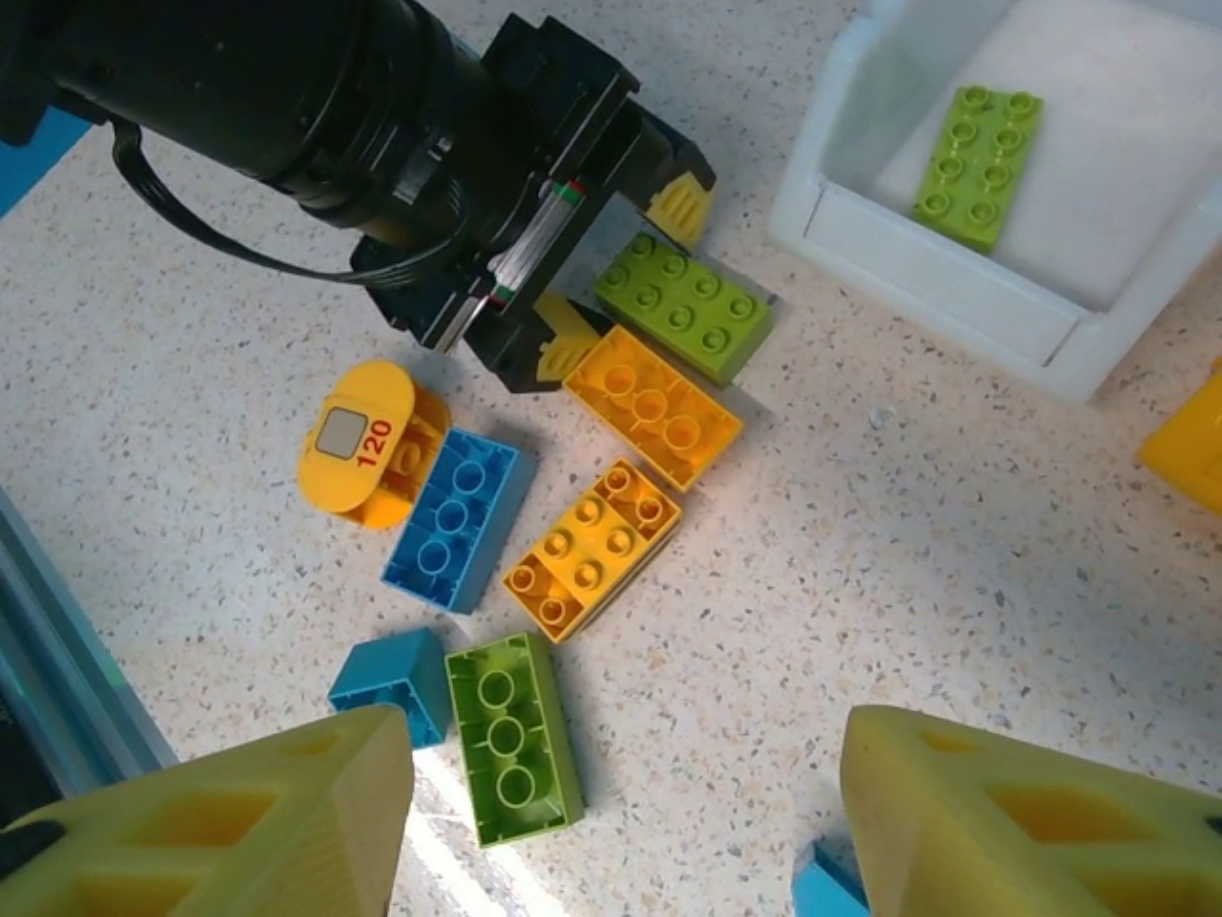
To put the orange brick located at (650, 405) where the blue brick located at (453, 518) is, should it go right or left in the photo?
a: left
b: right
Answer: a: left
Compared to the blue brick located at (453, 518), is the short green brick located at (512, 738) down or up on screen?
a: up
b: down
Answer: b: down
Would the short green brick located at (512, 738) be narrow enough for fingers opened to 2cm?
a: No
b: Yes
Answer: a: No
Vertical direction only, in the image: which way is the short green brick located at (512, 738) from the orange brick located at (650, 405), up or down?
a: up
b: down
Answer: b: down
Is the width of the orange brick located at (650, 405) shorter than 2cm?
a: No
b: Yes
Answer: a: No
